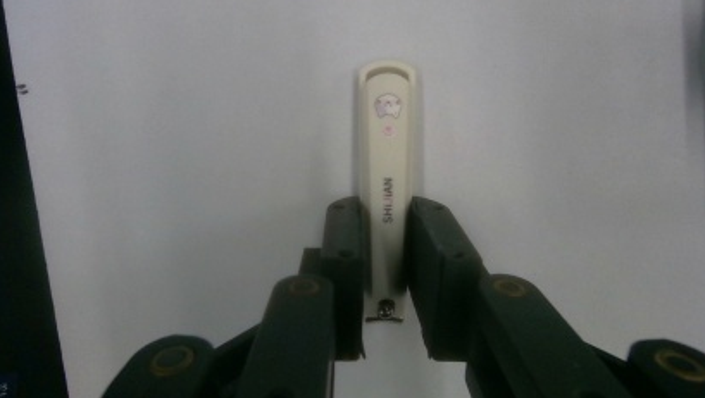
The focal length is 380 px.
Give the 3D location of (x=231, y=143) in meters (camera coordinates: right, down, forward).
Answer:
(-0.035, -0.016, 0.107)

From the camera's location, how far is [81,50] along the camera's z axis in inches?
4.12

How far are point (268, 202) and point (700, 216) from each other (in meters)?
0.127

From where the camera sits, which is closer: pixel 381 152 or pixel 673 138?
pixel 381 152

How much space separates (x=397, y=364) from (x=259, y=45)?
0.102 m

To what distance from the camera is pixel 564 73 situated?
4.20 inches

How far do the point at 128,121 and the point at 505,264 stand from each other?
11.8 centimetres

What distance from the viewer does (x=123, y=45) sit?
105mm

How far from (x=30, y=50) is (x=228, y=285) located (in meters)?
0.087

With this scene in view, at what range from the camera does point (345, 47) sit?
105 millimetres

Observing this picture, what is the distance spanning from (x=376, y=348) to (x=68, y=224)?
0.099 metres

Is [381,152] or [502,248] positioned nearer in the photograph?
[381,152]

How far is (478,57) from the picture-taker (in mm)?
106

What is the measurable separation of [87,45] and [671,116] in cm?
16.8

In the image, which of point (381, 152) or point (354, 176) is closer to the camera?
point (381, 152)

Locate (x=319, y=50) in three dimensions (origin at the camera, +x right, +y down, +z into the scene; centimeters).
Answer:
(-0.9, -4.2, 10.5)

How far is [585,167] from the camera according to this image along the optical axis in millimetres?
109

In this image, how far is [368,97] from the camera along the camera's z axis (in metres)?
0.087

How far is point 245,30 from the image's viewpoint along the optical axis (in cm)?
10.5

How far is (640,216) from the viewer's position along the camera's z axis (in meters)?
0.110

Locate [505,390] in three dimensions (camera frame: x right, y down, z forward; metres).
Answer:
(0.025, 0.031, 0.060)
